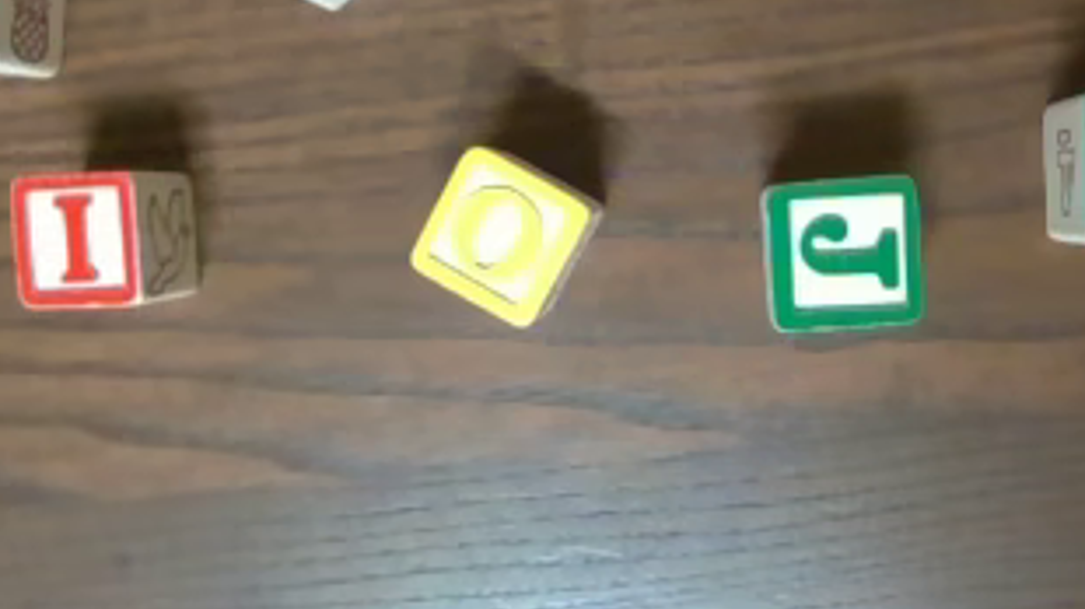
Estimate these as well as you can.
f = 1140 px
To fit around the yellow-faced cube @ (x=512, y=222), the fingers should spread 3 cm.
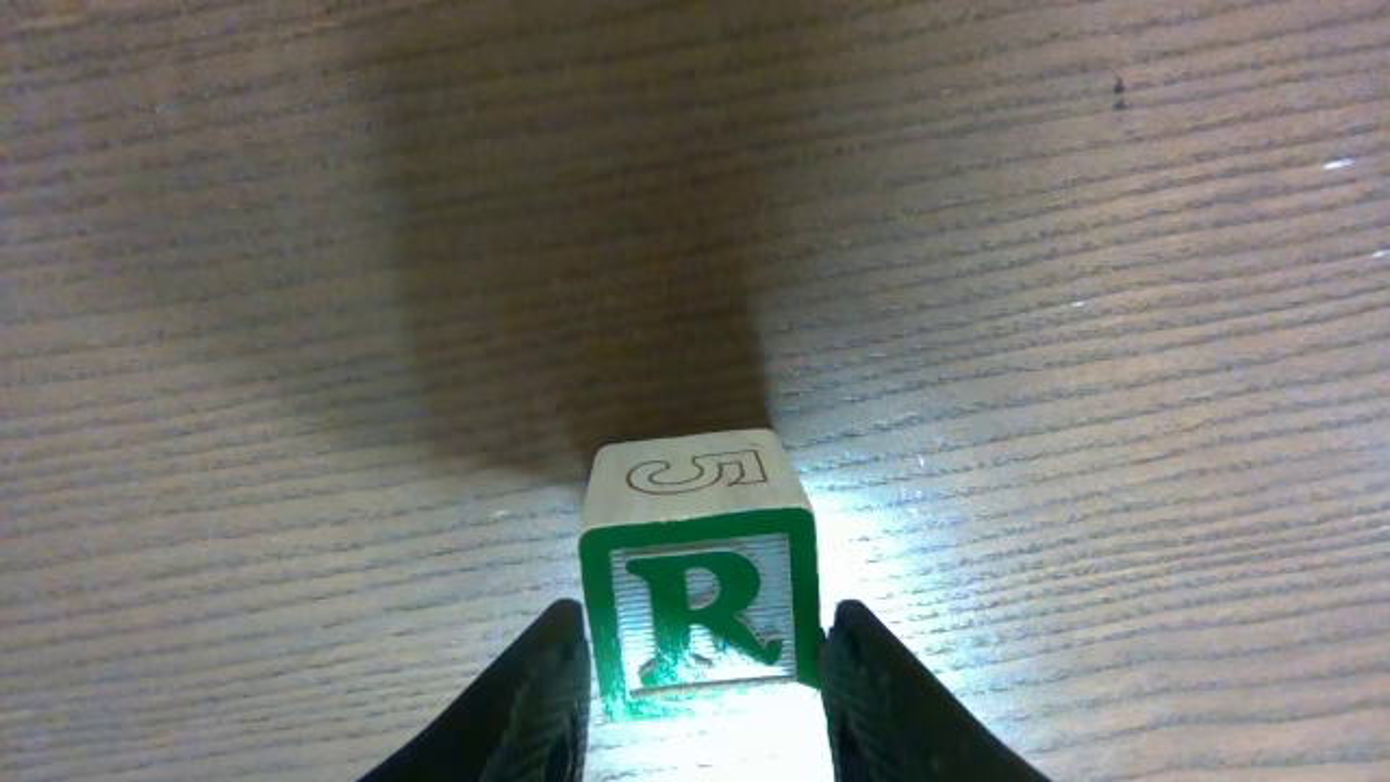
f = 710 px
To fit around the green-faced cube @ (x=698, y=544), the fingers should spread 3 cm.
